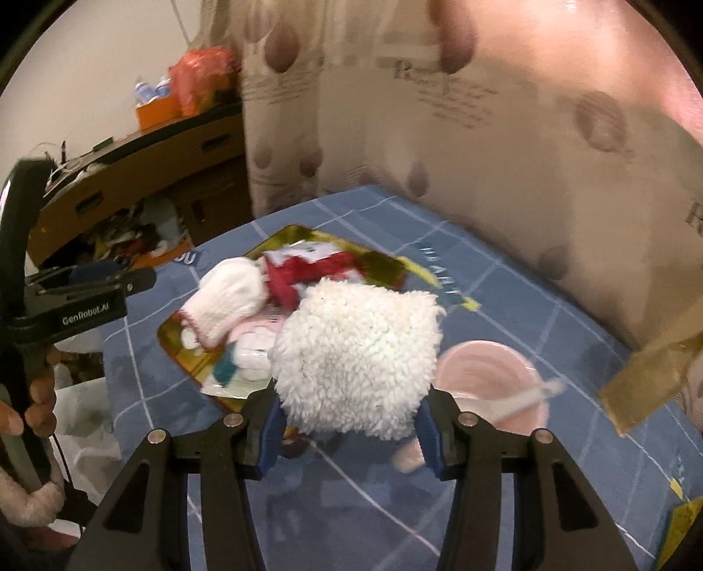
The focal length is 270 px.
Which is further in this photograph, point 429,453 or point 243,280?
point 243,280

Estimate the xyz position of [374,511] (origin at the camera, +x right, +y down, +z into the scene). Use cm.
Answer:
(1.9, 16.7, 16.2)

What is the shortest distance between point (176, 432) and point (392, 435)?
21.8 centimetres

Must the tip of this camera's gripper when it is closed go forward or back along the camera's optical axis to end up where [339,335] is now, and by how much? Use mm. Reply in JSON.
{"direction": "back", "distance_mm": 42}

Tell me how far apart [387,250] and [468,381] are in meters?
0.24

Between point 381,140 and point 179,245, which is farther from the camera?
point 179,245

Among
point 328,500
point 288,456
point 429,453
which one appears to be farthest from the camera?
point 288,456

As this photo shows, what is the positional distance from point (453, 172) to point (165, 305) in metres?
0.49

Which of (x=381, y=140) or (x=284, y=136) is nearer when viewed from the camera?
(x=381, y=140)

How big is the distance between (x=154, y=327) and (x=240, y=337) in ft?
0.59

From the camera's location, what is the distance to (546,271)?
355mm

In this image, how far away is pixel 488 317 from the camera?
315 mm

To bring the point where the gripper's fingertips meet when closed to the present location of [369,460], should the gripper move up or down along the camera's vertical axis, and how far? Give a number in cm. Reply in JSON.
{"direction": "down", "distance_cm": 9.9}

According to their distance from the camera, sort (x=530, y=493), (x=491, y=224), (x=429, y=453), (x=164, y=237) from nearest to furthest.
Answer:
1. (x=530, y=493)
2. (x=429, y=453)
3. (x=491, y=224)
4. (x=164, y=237)

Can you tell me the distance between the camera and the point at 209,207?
0.79m

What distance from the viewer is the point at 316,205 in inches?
18.66

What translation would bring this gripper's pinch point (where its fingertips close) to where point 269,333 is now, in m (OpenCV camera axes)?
(-0.066, -0.008, 0.081)

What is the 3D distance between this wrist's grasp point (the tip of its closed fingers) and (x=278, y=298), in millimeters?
98

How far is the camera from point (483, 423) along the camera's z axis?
7.2 centimetres

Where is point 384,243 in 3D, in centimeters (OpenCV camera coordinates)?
(5.3, -8.4, 41.4)

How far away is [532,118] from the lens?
24.5cm

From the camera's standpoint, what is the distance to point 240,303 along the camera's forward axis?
20.8cm

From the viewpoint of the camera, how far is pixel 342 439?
20.9 cm

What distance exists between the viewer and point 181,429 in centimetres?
19.5

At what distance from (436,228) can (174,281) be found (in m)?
0.44

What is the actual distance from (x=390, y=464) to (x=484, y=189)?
41.0cm

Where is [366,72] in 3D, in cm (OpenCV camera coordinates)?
(3.2, -44.7, 39.5)
